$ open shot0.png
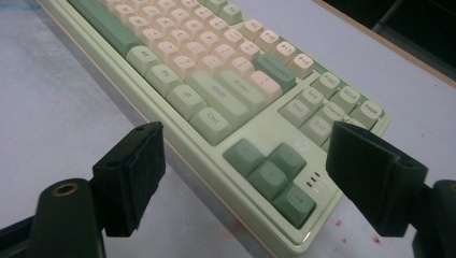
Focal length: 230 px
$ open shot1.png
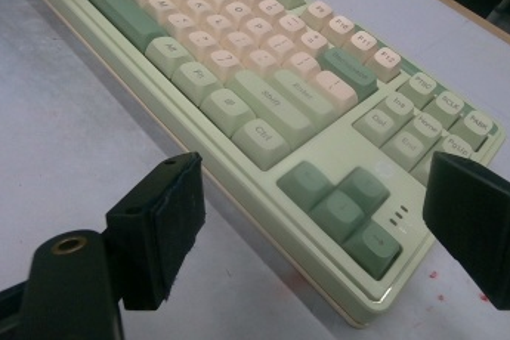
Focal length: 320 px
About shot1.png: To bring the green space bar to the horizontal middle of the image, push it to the right.
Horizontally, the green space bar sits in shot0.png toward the left.
